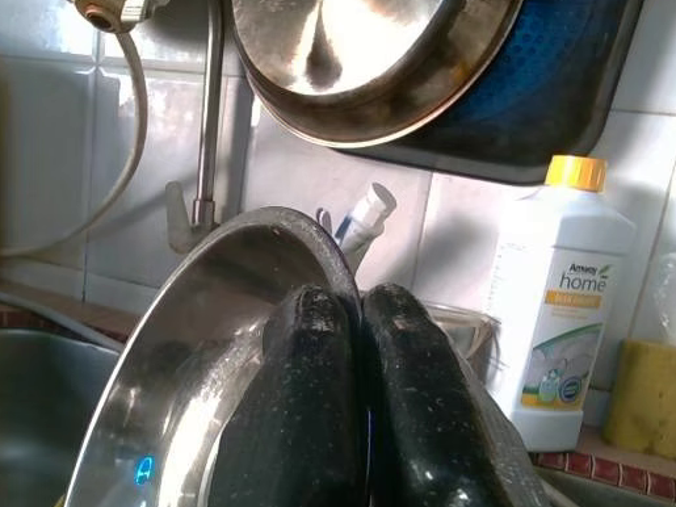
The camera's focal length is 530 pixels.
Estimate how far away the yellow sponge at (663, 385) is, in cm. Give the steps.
Real size ~ 9.1 cm
Opposite edges: (648, 452), (672, 347)
Apparent size = sqrt((672 - 648)**2 + (452 - 347)**2) = 108 px
Depth = focal length * real size / apparent size = 530 * 9.1 / 108 = 44.7 cm
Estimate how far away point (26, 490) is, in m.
0.516
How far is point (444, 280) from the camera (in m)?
0.505
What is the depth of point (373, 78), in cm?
41.6
